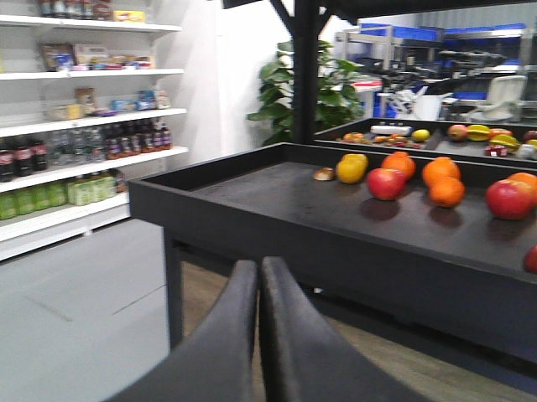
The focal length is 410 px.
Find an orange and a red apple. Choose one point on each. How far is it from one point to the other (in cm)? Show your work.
Orange: pixel (446, 192), depth ≈ 102.3 cm
Red apple: pixel (384, 182), depth ≈ 108.5 cm
Gap in the image plane ≈ 13.4 cm
Depth gap = 108.5 − 102.3 = 6.2 cm
Total distance = √(gap in the image plane² + depth gap²) = √(13.4² + 6.2²) = 14.8 cm
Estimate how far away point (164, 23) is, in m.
3.302
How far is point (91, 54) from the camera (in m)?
2.884
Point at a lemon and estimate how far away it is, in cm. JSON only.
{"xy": [422, 134], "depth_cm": 188.9}
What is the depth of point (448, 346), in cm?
71.7
